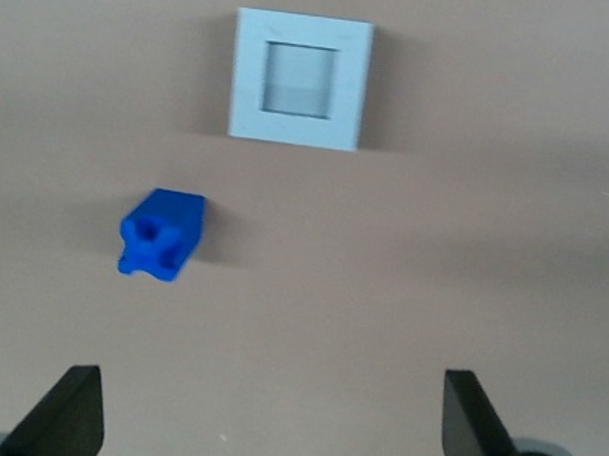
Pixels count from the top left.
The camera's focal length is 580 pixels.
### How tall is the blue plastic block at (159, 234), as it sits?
Approximately 3.4 in.

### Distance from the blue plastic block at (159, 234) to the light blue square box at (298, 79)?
Approximately 6.2 in.

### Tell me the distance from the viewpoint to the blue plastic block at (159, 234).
Approximately 17.3 in.

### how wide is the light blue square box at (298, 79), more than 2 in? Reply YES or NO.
YES.

